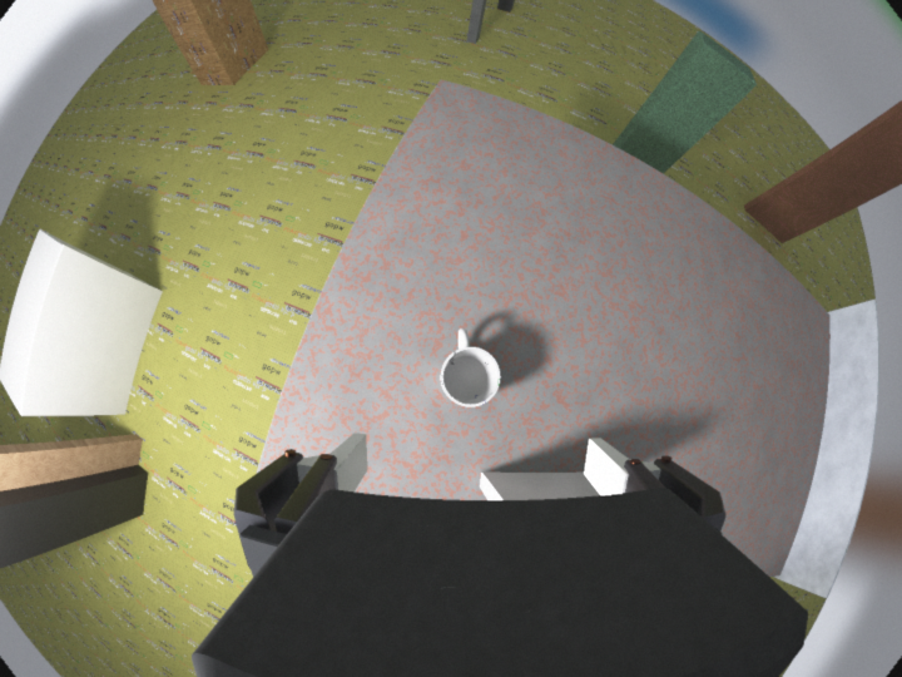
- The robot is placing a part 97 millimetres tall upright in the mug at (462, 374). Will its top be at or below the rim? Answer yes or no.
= No
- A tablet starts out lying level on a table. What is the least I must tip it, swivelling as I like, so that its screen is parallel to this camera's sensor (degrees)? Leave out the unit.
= 10
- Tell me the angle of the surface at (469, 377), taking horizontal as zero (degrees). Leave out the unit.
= 0
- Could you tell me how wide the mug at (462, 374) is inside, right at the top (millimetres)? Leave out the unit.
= 69
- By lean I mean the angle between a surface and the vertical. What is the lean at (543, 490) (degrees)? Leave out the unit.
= 0
